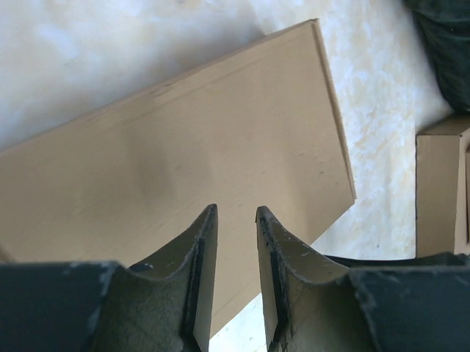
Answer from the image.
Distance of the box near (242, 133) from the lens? 206 mm
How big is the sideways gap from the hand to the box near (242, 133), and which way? 1 mm right
